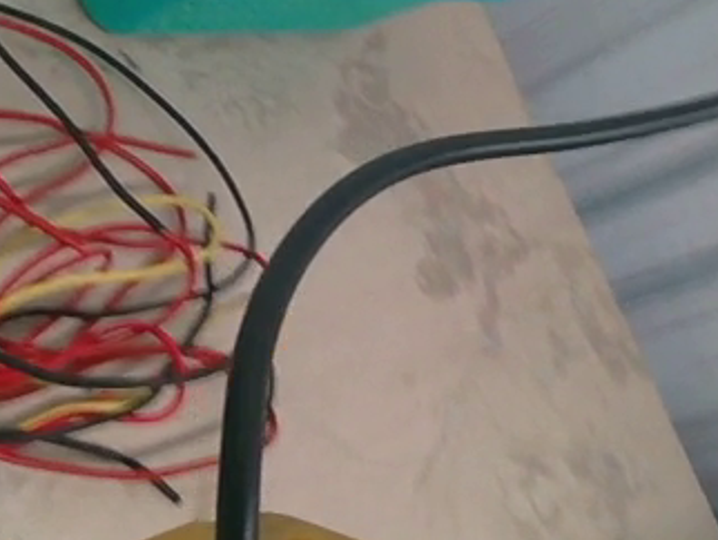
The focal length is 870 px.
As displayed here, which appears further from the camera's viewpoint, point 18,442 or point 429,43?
point 429,43

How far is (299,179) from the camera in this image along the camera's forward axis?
432mm

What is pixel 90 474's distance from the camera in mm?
287

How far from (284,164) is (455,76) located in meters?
0.210

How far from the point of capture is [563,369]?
561 mm

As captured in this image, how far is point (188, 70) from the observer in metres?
0.397

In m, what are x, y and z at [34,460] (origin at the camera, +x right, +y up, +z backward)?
(-0.105, -0.062, -0.272)

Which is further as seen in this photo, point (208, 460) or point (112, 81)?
point (112, 81)

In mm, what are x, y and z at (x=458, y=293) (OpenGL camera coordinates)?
(54, -13, -503)

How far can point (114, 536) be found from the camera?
29.0cm

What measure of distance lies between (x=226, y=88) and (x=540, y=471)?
10.62 inches

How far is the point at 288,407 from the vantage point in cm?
37.3

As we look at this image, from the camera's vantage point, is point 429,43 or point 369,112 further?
point 429,43

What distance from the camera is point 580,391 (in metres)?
0.565

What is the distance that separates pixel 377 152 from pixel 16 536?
298mm

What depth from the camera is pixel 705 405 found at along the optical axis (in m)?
0.701

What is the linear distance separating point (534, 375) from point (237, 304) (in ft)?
0.741
